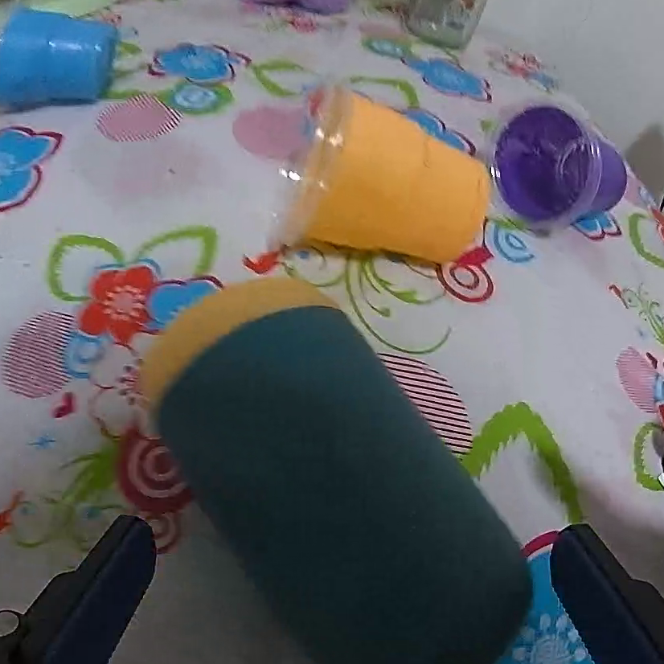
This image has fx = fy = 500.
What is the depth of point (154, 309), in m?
0.18
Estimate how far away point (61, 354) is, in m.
0.16
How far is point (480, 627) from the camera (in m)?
0.10
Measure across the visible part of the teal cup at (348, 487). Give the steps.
Real size: about 6.3 cm
Opposite edges: (243, 568), (429, 426)
Apparent size = sqrt((429 - 243)^2 + (568 - 426)^2) = 234 px
